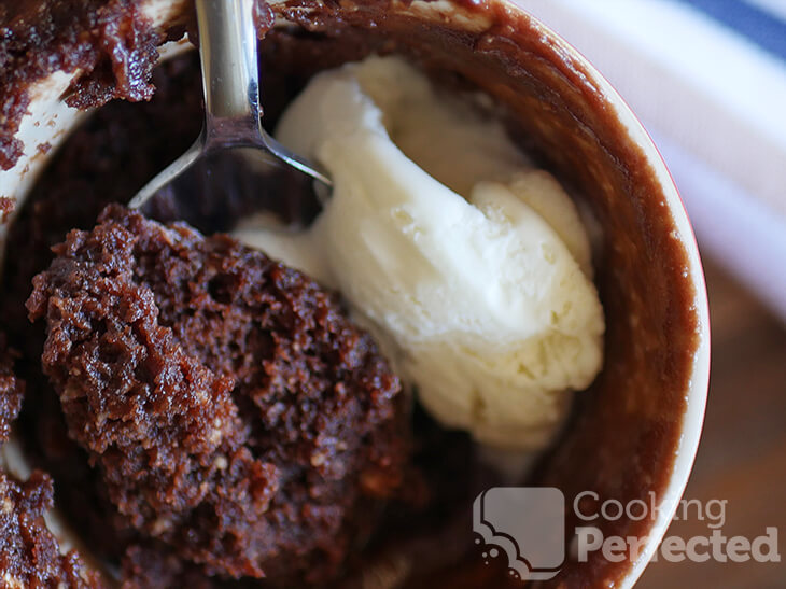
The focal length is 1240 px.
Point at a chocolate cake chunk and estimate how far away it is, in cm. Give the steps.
Location: (221, 398)
Opposite edges: (62, 243), (360, 534)
Apparent size = √((360 − 62)² + (534 − 243)²) = 417 px
Real size ≈ 4.4 cm
Distance = focal length × real size / apparent size = 1240 × 4.4 / 417 = 13.1 cm
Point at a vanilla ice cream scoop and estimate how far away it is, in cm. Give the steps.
Location: (447, 251)
Opposite edges: (324, 73), (560, 419)
Apparent size = √((560 − 324)² + (419 − 73)²) = 419 px
Real size ≈ 4.7 cm
Distance = focal length × real size / apparent size = 1240 × 4.7 / 419 = 13.9 cm
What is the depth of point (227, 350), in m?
0.132
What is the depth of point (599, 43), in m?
0.152
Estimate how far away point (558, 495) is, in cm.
14.2
